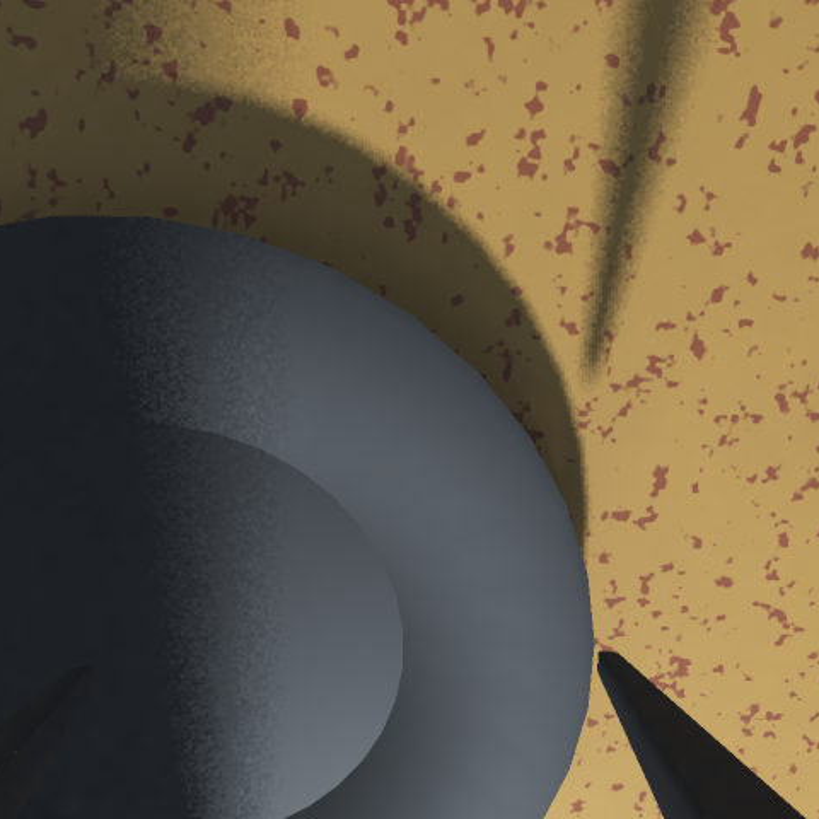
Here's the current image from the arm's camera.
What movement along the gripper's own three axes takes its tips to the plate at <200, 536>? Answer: 3.5 centimetres to the left, then 1.6 centimetres up, then 2.5 centimetres forward.
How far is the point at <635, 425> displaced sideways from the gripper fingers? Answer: 6.5 centimetres to the right.
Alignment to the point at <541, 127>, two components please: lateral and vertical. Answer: 4.0 centimetres to the right, then 10.4 centimetres up.
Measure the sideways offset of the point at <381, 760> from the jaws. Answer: 0.6 centimetres to the right.
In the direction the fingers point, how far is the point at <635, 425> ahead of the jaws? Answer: 3.0 centimetres.
